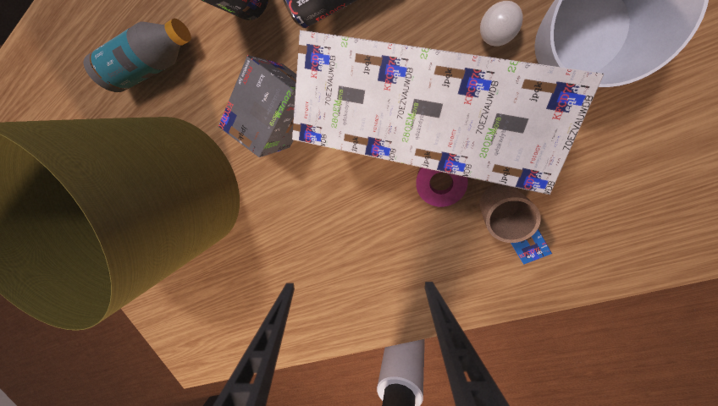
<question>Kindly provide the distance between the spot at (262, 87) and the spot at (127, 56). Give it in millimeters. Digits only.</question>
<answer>233</answer>
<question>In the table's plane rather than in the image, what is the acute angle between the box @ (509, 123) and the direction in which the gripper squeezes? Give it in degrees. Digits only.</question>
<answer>10</answer>
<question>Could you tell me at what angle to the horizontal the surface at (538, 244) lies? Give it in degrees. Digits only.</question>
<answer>0</answer>
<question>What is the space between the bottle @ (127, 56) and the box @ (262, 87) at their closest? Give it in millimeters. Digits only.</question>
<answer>126</answer>
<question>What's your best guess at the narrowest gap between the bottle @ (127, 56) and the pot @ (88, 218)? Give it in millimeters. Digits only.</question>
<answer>46</answer>
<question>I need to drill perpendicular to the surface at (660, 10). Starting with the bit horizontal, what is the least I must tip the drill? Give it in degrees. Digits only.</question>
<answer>8</answer>
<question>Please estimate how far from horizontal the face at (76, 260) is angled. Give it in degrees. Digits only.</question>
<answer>89</answer>
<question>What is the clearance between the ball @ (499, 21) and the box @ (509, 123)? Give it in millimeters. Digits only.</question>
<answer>30</answer>
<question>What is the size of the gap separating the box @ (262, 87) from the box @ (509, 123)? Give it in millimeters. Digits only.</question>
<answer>28</answer>
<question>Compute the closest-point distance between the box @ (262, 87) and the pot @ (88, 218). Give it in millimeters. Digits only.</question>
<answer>85</answer>
